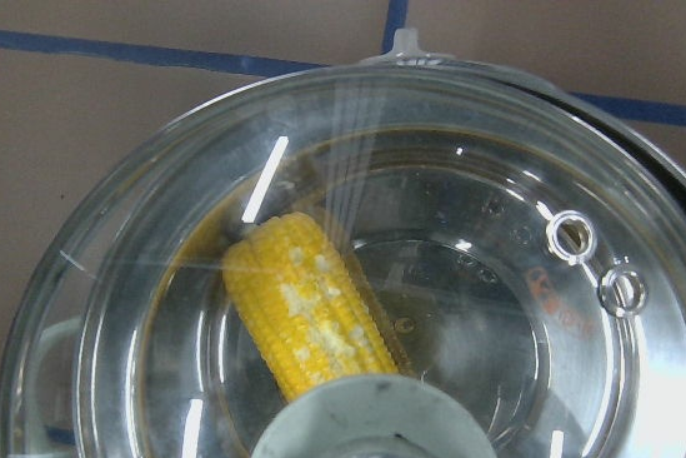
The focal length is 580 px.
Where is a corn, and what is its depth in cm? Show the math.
Location: (305, 313)
Endpoints: (253, 338), (353, 285)
Apparent size = sqrt((353 - 253)^2 + (338 - 285)^2) = 113 px
Actual size: about 4.8 cm
Depth = focal length * actual size / apparent size = 580 * 4.8 / 113 = 24.6 cm
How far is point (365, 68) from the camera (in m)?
0.194
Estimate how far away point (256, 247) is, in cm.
24.0
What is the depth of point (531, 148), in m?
0.207
